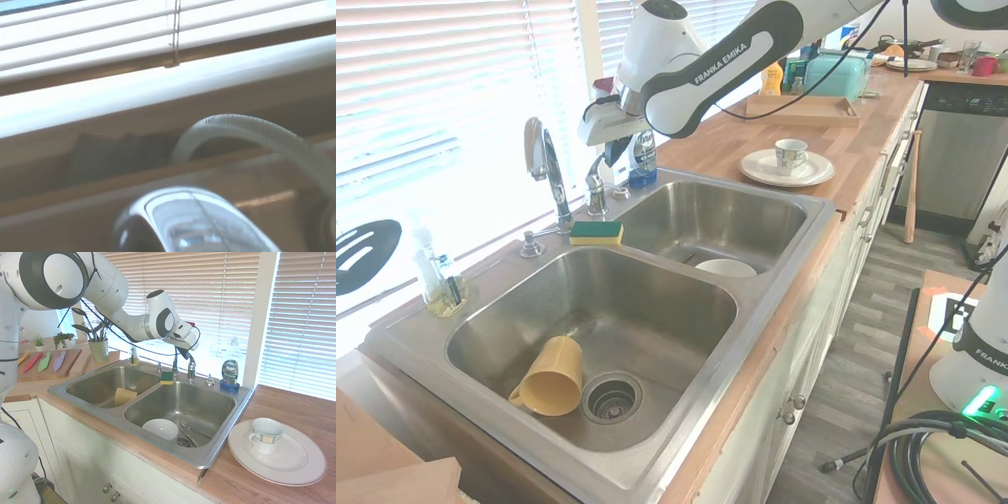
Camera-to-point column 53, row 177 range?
roughly 0.555 m
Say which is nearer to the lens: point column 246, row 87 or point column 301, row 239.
point column 301, row 239
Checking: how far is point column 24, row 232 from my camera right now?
roughly 0.484 m
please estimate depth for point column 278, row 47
roughly 0.595 m
